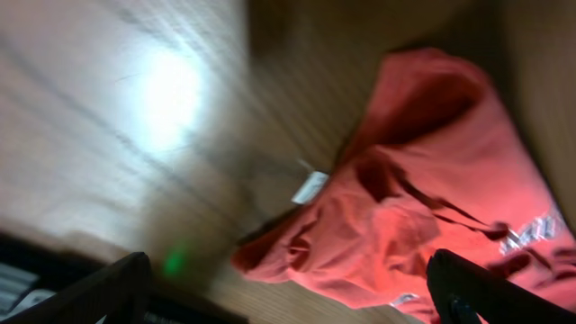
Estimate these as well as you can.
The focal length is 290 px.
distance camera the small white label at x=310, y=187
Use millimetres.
I'd estimate 212mm.
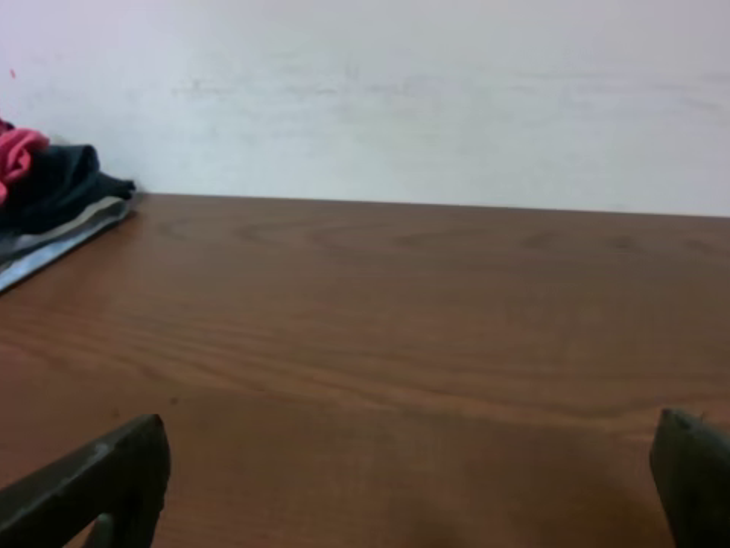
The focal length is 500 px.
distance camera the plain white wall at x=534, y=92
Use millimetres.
I'd estimate 516mm.
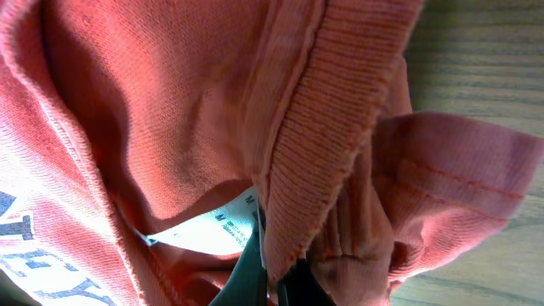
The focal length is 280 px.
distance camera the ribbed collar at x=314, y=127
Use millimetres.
I'd estimate 74mm.
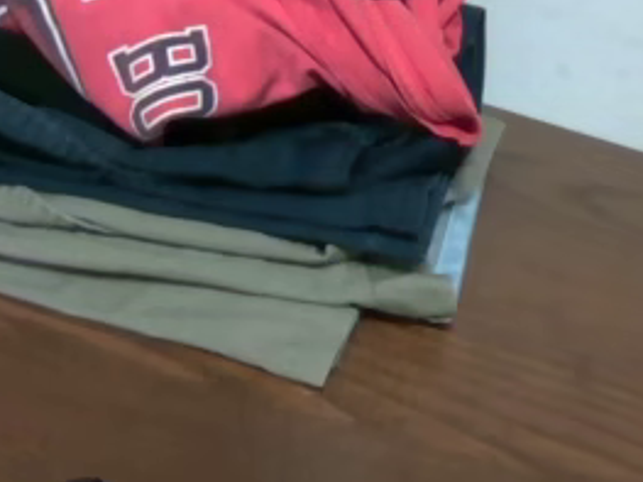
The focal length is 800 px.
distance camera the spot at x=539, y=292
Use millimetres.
I'd estimate 412mm.
